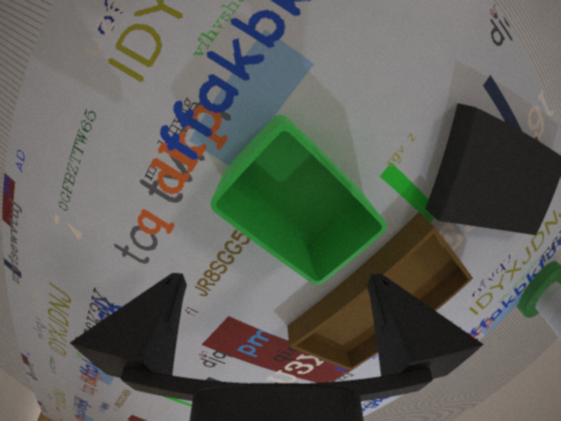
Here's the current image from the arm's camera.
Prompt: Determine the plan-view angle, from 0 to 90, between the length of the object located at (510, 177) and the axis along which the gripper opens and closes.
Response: 8°.

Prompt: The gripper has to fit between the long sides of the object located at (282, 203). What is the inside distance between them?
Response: 49 mm.

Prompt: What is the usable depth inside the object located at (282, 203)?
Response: 38 mm.

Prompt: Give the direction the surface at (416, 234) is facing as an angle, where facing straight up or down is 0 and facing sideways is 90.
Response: 90°.

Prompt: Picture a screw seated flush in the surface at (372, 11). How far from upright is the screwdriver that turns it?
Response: 0°.

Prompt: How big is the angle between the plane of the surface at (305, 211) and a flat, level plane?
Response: 0°.

